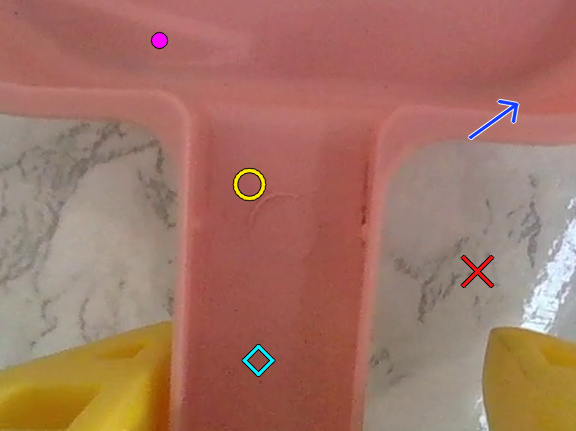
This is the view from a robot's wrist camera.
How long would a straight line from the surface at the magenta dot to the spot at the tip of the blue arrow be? Approximately 5.9 centimetres.
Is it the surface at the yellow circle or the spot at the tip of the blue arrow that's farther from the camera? My answer is the spot at the tip of the blue arrow.
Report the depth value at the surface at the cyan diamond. The camera is 7.2 centimetres from the surface at the cyan diamond.
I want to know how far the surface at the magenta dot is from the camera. 9.6 centimetres.
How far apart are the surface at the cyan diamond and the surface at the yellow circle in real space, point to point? About 2.2 centimetres apart.
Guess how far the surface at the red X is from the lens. 11.0 centimetres from the camera.
